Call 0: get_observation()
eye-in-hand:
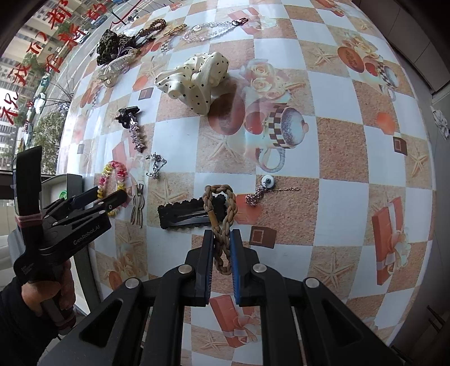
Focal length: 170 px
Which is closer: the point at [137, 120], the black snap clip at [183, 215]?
black snap clip at [183, 215]
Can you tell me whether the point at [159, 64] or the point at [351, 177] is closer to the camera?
point at [351, 177]
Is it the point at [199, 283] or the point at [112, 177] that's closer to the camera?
point at [199, 283]
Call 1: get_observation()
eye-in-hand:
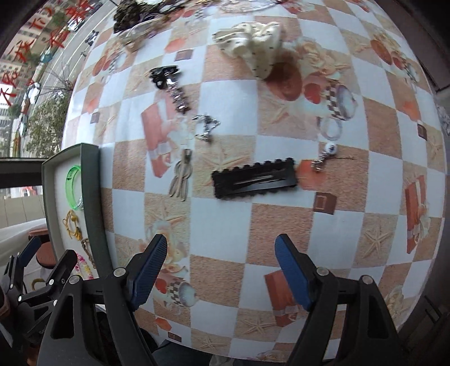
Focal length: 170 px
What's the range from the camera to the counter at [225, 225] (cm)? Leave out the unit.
17.8
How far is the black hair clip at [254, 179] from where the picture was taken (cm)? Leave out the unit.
16.3
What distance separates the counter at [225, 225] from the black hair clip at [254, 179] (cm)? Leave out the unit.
5.6
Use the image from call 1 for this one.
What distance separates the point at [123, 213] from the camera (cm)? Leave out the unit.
21.2
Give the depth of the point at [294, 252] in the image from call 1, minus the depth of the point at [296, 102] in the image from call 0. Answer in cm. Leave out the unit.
-7.1
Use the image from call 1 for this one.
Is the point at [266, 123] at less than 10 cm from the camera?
No
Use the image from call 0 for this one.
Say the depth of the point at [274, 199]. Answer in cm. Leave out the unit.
16.3
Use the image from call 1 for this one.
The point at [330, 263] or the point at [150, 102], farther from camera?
point at [150, 102]
